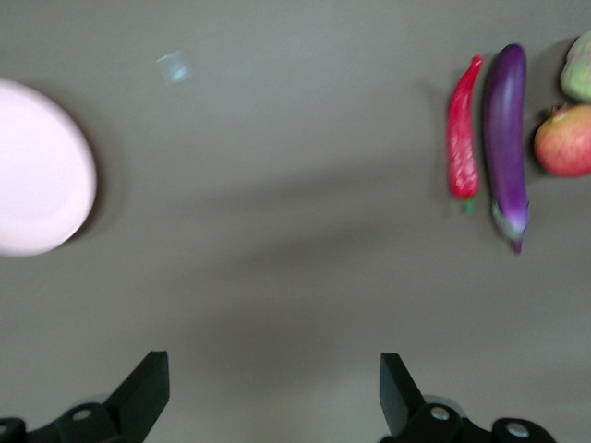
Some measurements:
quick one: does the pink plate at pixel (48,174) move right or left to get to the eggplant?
right
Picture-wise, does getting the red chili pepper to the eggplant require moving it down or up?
up
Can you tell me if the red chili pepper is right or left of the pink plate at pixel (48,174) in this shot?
right
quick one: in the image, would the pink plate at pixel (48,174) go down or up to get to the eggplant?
up
